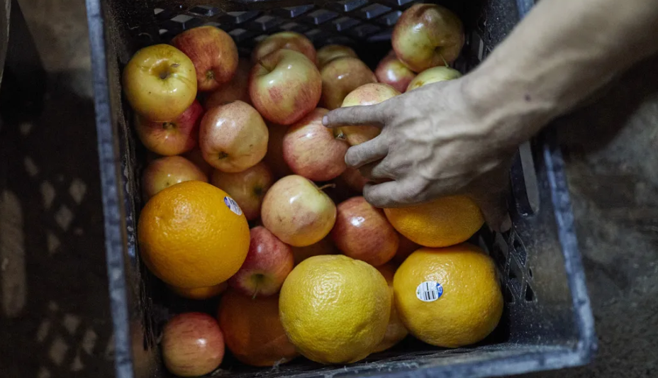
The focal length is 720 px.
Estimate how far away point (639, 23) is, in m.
0.465
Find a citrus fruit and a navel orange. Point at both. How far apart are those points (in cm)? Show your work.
Citrus fruit: pixel (448, 296), depth ≈ 59.5 cm
Navel orange: pixel (193, 235), depth ≈ 55.9 cm
Gap in the image plane ≈ 21.0 cm
Depth gap = 59.5 - 55.9 = 3.6 cm
Distance = √(gap in the image plane² + depth gap²) = √(21.0² + 3.6²) = 21.3 cm
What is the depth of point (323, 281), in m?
0.572
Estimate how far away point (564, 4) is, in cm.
47.1
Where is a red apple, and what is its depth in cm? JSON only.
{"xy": [284, 86], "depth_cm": 63.7}
